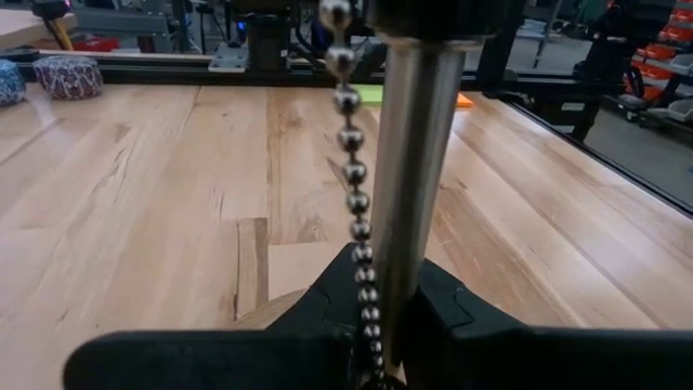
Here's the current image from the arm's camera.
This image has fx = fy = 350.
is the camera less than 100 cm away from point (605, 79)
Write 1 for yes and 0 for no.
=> 1
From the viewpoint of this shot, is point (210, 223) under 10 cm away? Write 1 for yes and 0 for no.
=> 0
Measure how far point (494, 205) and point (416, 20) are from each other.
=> 26.5 cm
